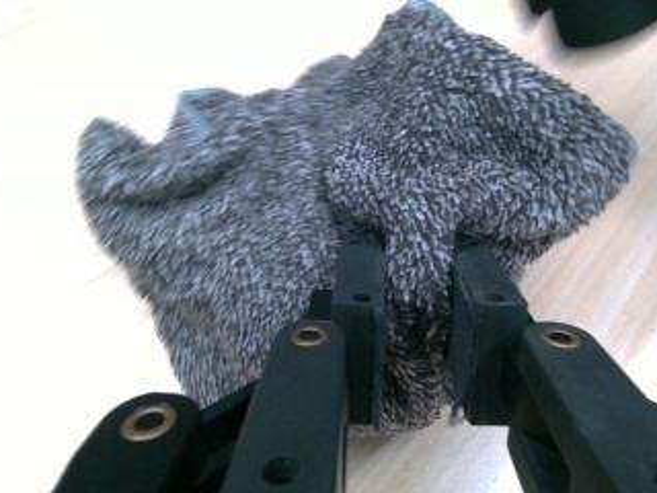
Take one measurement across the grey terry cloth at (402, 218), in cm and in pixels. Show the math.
Physical size ~ 12.8 cm
Endpoints: (154, 313), (627, 134)
Apparent size = sqrt((627 - 154)**2 + (313 - 134)**2) = 506 px
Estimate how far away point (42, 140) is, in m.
0.19
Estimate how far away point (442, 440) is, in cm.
13.3
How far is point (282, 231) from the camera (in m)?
0.11
